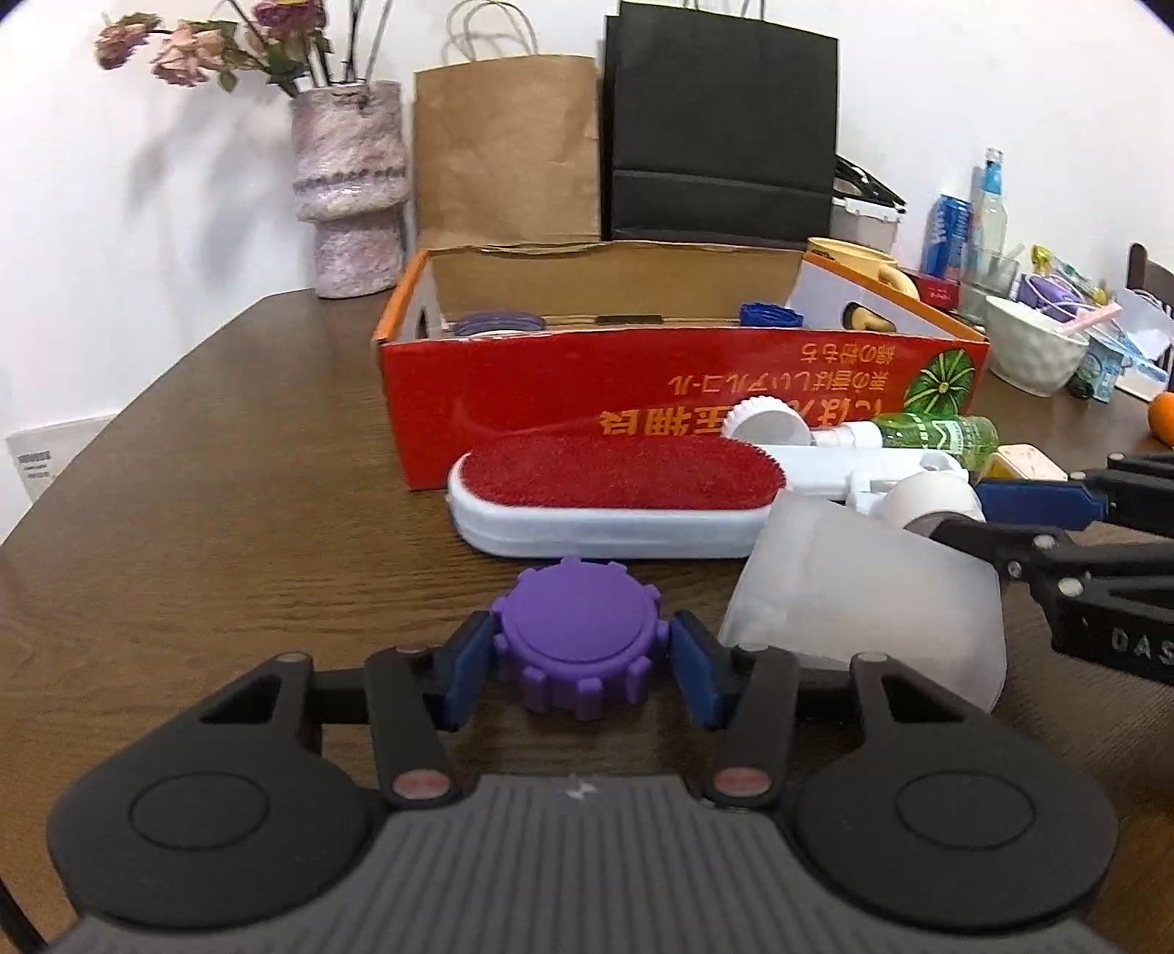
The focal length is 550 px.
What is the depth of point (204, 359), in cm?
40.2
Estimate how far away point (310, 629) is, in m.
0.172
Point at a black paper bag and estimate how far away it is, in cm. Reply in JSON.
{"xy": [719, 111], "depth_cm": 46.1}
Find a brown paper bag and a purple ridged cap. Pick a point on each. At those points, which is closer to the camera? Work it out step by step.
Brown paper bag: pixel (507, 133), depth ≈ 50.0 cm
Purple ridged cap: pixel (580, 637), depth ≈ 14.2 cm
Depths: 14.2 < 50.0
Closer to the camera: purple ridged cap
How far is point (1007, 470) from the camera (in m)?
0.214
